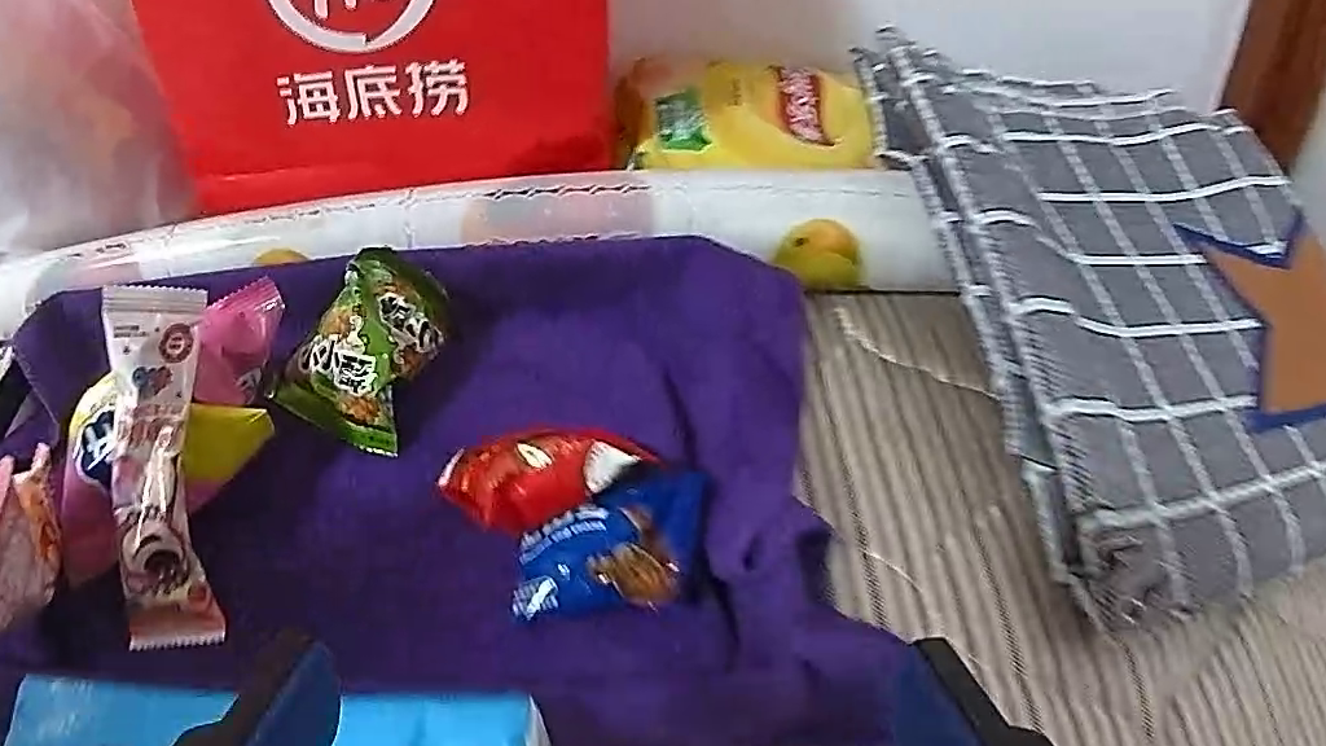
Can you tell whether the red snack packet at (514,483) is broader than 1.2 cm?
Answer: yep
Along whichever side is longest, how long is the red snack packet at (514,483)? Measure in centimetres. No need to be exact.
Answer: about 5 cm
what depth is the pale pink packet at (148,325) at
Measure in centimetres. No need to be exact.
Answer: about 22 cm
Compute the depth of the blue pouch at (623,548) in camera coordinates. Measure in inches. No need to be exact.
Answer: about 10 in
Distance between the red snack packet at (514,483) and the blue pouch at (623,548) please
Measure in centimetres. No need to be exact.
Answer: about 4 cm
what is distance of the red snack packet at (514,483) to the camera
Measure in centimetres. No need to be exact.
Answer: about 25 cm
